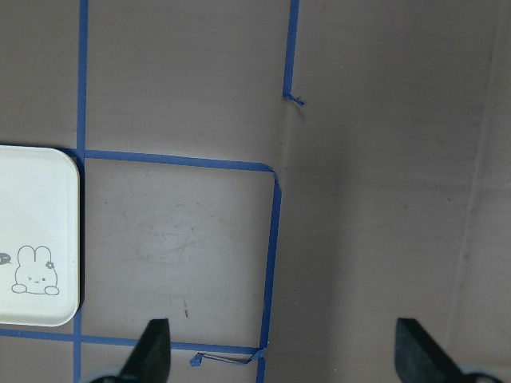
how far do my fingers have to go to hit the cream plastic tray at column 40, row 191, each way left 11.0 inches; up 1.1 inches; forward 11.5 inches
